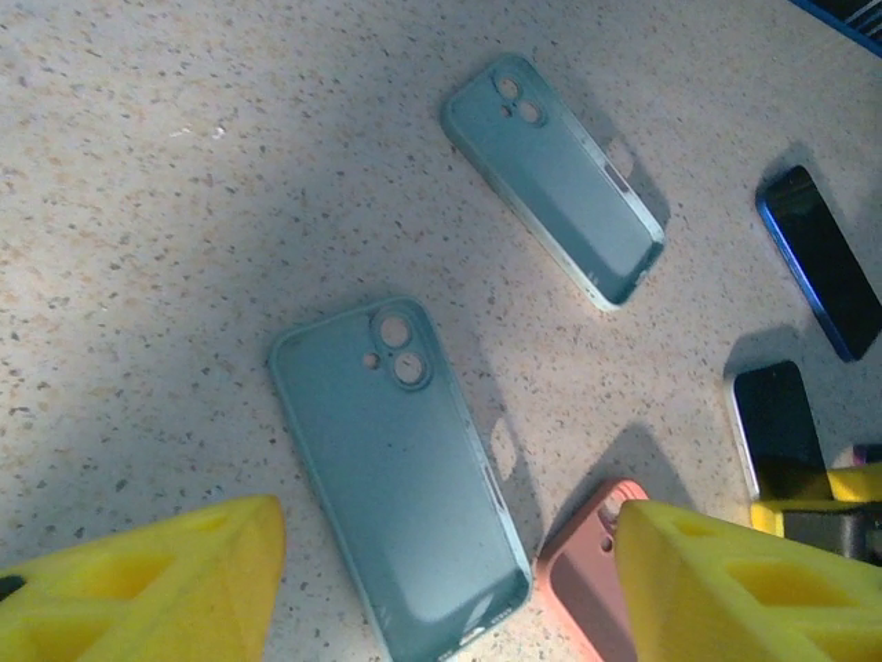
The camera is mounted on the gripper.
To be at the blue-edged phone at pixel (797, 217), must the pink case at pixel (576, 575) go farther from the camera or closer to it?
farther
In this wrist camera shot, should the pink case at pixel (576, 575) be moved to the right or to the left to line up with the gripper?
left
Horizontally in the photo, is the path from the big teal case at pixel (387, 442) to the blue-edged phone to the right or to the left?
right
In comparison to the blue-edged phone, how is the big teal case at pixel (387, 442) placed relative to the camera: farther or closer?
closer
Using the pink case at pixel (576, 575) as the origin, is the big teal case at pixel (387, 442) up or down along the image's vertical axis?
up
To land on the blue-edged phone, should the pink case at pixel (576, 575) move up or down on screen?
up
